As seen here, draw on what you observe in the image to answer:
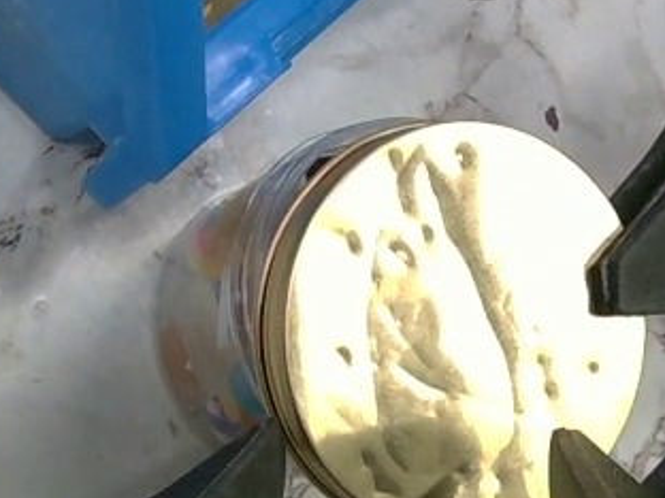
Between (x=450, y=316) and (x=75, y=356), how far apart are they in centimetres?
9.4

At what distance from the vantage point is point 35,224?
0.21m

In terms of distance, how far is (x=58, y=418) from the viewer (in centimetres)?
19.8

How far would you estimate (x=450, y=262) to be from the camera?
15.9 centimetres

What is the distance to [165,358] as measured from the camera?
212 millimetres

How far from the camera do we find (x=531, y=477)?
0.16 m

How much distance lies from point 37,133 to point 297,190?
3.19 inches

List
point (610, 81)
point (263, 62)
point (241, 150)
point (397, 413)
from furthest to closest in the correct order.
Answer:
1. point (610, 81)
2. point (241, 150)
3. point (263, 62)
4. point (397, 413)

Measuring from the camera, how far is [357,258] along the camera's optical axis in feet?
0.50

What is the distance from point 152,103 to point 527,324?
0.08m

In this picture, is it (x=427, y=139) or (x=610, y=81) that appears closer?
(x=427, y=139)

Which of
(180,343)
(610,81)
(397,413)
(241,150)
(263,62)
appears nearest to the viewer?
(397,413)

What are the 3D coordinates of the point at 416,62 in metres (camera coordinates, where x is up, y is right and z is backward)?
(0.061, 0.028, -0.281)

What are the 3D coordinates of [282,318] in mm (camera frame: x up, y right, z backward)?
(-12, -8, -146)

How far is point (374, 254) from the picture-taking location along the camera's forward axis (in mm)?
153

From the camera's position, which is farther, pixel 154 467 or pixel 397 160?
pixel 154 467

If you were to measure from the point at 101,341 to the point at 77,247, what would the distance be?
23mm

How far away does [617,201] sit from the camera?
0.19 metres

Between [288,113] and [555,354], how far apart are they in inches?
4.66

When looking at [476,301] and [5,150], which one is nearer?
[476,301]

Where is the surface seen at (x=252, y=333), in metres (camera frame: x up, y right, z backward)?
(-0.016, -0.014, -0.157)

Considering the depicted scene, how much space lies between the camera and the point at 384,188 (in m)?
0.15
